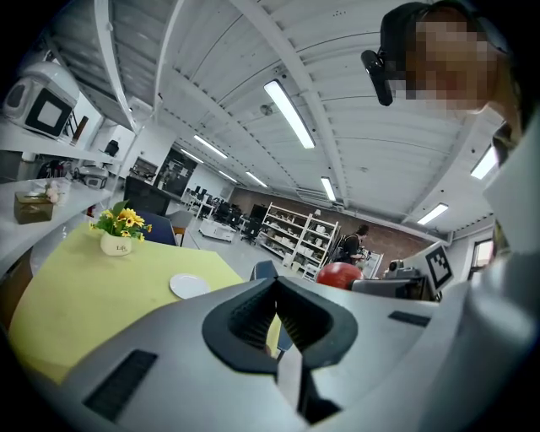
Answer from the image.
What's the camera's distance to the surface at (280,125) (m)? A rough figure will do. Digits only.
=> 2.2
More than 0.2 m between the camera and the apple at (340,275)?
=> No
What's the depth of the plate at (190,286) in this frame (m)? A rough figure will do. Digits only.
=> 0.4
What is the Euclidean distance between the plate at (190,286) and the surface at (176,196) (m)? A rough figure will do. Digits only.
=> 5.5
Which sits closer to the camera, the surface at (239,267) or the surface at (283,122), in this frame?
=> surface at (283,122)
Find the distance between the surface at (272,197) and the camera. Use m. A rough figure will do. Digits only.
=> 5.3
